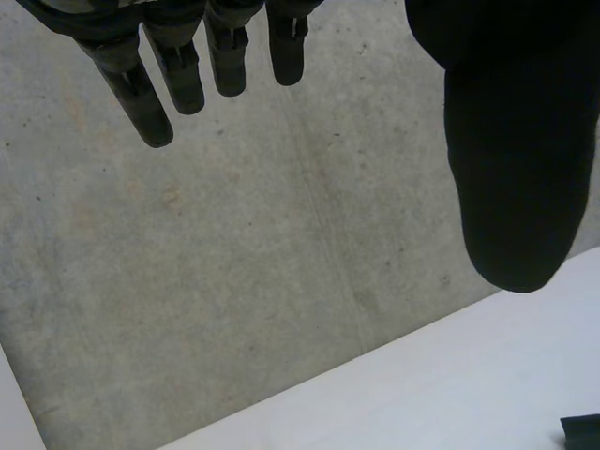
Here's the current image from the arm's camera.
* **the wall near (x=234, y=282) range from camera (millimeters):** 667
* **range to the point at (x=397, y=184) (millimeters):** 741
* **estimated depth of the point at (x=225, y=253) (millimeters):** 661
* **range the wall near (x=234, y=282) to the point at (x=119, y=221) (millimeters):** 222
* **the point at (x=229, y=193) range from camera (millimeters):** 660
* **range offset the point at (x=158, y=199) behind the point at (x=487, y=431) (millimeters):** 136
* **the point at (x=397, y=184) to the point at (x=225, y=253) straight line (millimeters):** 366
